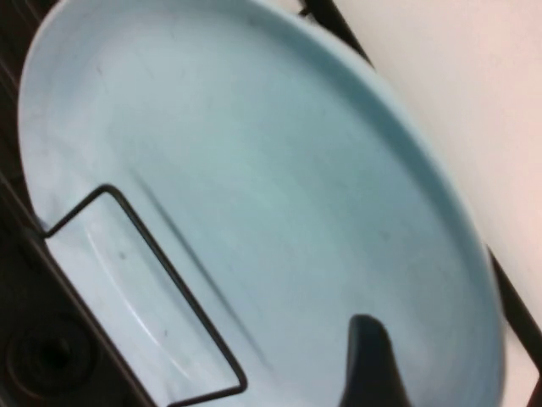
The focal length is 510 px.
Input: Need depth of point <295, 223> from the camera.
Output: 198 mm.
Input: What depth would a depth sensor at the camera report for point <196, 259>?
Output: 224 mm.
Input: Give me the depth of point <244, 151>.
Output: 195 mm.
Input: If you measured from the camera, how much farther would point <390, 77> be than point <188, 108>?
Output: 34 mm.
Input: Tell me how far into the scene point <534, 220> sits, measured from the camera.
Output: 227 mm.
